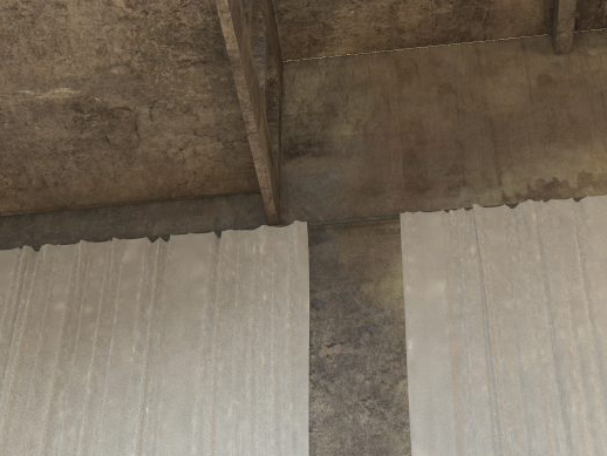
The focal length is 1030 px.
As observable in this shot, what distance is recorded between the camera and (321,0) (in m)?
12.7

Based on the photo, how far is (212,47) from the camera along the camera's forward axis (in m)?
10.5

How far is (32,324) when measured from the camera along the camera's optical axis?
35.2ft

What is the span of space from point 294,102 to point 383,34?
1.37 metres

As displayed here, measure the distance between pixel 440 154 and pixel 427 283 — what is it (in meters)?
2.02

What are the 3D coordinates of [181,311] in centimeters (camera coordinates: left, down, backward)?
(124, 84, -1057)

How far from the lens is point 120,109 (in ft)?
36.1

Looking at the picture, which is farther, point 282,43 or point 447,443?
point 282,43

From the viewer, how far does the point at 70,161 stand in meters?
11.5

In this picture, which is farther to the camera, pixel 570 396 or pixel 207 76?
pixel 207 76

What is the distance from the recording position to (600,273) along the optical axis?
399 inches

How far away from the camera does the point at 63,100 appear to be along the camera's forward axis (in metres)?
10.9

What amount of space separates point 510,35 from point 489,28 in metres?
0.28

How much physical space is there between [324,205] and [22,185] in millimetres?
3311

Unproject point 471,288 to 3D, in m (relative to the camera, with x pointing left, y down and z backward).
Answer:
(-1.66, 0.59, -10.22)

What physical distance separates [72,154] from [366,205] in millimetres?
3173

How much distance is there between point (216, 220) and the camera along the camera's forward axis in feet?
38.1

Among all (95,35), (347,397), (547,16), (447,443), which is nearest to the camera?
(447,443)

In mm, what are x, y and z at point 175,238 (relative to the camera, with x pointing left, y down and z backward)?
(1365, 127, -11269)

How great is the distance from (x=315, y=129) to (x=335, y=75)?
941 mm

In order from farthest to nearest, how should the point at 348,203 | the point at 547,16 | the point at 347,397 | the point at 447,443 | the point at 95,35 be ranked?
the point at 547,16 → the point at 348,203 → the point at 95,35 → the point at 347,397 → the point at 447,443

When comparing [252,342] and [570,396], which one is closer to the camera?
[570,396]

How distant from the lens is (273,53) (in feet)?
40.8
